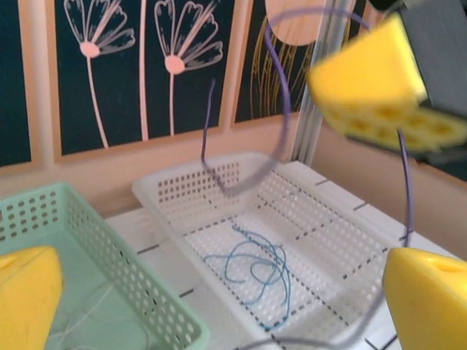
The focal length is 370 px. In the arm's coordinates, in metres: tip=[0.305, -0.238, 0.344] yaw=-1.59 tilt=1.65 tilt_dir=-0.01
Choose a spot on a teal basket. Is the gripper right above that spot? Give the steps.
Teal basket: at (127, 311)
Spot straight below the gripper: below the picture
Gap right in the picture ≈ -0.076 m
Gap up in the picture ≈ 0.270 m
Picture right, in the arm's axes = (cos(yaw), sin(yaw)) = (cos(-1.59), sin(-1.59)) = (-0.019, -1.000)
Picture up, in the arm's axes = (-sin(yaw), cos(yaw)) = (1.000, -0.019)
Move = gap right × picture right + gap up × picture up = -0.076 × (-0.019, -1.000) + 0.270 × (1.000, -0.019) = (0.271, 0.071) m
New position = tip + move = (0.305, -0.238) + (0.271, 0.071) = (0.576, -0.167) m
Distance to move = √(0.271² + 0.071²) = 0.280 m
Lined up (within 0.02 m)? 0.280 ≥ 0.02, so no
